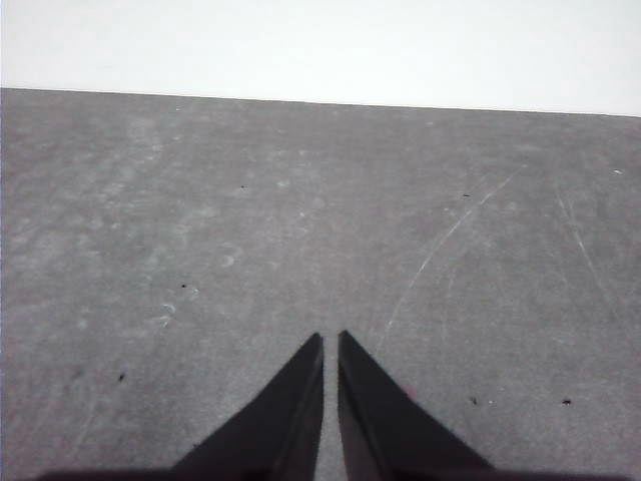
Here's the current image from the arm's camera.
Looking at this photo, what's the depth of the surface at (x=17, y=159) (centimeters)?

Around 50.5 cm

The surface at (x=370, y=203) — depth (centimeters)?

Around 45.5 cm

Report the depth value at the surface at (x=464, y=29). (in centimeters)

Around 67.0 cm

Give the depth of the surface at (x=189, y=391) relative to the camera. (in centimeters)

Around 25.7 cm

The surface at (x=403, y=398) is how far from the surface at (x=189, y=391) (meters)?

Around 0.203 m

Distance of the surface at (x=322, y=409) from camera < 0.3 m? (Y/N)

Y

